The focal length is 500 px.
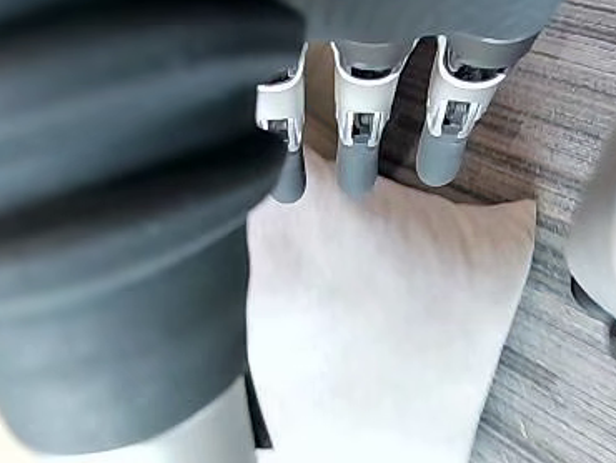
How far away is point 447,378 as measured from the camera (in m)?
0.47

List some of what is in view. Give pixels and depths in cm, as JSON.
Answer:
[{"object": "white cushion", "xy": [387, 310], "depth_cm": 42.9}]

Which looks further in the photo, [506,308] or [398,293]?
[506,308]

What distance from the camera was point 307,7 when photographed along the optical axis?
73 millimetres

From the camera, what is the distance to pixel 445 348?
468 millimetres

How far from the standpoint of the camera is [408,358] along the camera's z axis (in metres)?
0.44

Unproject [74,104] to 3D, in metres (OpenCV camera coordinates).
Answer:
(-0.022, -0.012, 0.048)

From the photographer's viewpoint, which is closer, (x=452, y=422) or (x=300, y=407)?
(x=300, y=407)

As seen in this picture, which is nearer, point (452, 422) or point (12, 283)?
point (12, 283)

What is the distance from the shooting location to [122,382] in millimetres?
60

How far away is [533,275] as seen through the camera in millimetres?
536

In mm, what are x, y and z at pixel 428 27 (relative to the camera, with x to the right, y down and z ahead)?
(21, -35, 87)

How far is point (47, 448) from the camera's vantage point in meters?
0.06

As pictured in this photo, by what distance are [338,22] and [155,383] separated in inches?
2.38

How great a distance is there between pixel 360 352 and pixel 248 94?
38.2cm

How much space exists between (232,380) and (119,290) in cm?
2.2

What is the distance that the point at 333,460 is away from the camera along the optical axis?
1.427ft

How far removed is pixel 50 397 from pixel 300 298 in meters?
0.35
